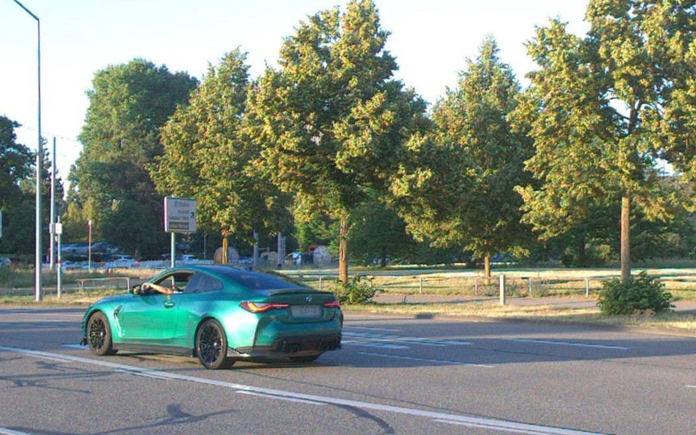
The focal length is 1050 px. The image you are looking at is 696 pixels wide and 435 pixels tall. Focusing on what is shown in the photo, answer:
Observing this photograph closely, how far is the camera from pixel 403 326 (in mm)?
24063

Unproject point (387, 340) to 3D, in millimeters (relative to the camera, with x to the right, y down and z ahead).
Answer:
(773, 2267, 20231)

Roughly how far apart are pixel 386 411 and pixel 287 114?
2408 cm

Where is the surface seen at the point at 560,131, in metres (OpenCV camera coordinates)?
(5.41, -2.09, 26.49)

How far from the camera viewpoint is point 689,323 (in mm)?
22919

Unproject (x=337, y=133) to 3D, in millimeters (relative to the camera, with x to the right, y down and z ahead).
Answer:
(-305, -2396, 31725)

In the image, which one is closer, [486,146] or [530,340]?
[530,340]

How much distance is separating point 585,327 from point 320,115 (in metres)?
12.2

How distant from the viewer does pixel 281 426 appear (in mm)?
9527

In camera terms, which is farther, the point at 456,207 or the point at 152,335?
the point at 456,207

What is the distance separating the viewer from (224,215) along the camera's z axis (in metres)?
44.7

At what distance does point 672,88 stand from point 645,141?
152 centimetres

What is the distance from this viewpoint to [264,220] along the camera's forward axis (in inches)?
1824

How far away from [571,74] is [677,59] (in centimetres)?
310

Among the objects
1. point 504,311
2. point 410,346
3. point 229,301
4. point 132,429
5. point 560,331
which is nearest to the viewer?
point 132,429

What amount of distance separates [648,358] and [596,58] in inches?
439

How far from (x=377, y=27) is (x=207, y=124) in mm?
13100

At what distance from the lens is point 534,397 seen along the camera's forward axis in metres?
11.7

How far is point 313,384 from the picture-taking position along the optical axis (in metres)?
12.8

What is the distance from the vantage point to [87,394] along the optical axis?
11.7 meters

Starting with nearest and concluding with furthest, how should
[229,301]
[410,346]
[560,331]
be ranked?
[229,301] → [410,346] → [560,331]

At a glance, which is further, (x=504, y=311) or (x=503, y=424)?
(x=504, y=311)

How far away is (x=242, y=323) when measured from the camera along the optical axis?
1432 cm
